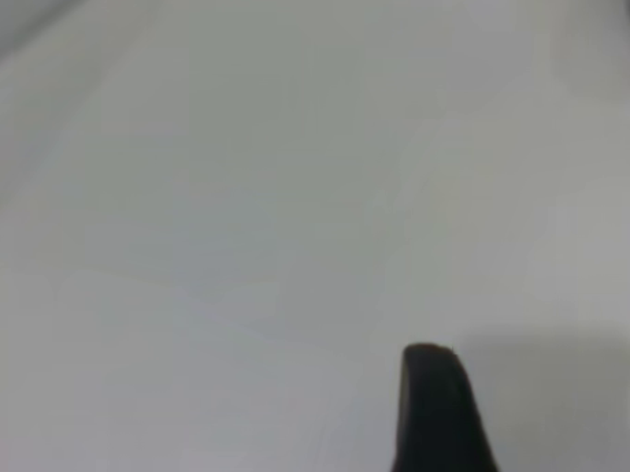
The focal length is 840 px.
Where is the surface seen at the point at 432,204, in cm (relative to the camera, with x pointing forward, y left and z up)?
(56.1, -7.8, 2.1)

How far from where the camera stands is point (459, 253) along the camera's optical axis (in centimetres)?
55.2

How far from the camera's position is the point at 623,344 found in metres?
0.519

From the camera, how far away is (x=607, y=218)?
530 mm

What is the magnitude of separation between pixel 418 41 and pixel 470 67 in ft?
0.135

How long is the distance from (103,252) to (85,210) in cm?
3.7

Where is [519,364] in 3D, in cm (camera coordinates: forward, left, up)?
(53.4, -12.8, -8.0)

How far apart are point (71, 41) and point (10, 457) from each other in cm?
32.3

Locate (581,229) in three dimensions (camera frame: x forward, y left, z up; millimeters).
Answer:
(534, -166, 5)

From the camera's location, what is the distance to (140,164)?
0.627 meters

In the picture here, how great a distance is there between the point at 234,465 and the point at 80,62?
1.085 ft

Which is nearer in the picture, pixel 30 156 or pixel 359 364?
pixel 359 364

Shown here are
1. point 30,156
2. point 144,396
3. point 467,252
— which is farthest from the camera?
point 30,156

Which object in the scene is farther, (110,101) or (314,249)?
(110,101)

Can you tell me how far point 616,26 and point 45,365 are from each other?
0.464m

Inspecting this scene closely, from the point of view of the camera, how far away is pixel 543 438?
525 mm

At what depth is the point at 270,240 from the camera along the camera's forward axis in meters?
0.590

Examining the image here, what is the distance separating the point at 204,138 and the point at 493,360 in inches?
10.13

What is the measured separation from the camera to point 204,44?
625 millimetres

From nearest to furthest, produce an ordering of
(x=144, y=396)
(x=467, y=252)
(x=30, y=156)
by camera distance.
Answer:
(x=467, y=252), (x=144, y=396), (x=30, y=156)

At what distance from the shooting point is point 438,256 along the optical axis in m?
0.556

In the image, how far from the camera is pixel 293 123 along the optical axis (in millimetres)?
596

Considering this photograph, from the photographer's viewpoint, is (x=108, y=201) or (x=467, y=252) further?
(x=108, y=201)
